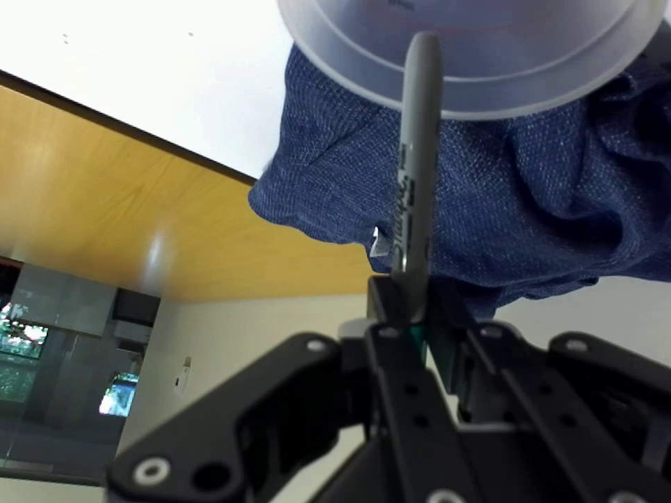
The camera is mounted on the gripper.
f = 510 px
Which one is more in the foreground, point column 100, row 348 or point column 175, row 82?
Point column 175, row 82
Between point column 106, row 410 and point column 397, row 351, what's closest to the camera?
Point column 397, row 351
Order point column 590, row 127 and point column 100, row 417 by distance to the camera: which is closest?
Point column 590, row 127
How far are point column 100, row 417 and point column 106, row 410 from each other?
7.6 cm
